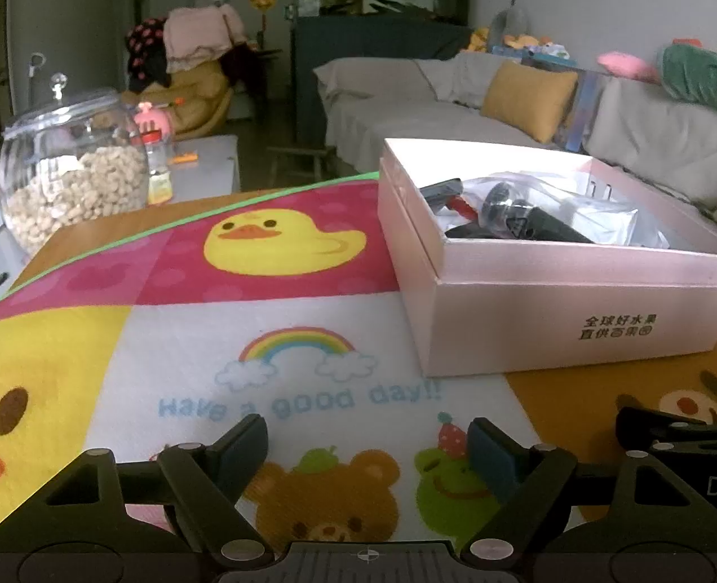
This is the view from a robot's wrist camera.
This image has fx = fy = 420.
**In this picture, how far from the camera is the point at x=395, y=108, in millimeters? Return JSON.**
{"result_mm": 1523}

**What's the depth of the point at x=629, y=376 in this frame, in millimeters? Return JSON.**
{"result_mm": 186}

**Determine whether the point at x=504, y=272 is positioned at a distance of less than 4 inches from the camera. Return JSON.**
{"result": false}

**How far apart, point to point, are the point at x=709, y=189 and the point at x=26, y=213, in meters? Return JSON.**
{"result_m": 1.326}

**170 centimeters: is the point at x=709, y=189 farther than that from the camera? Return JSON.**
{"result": false}

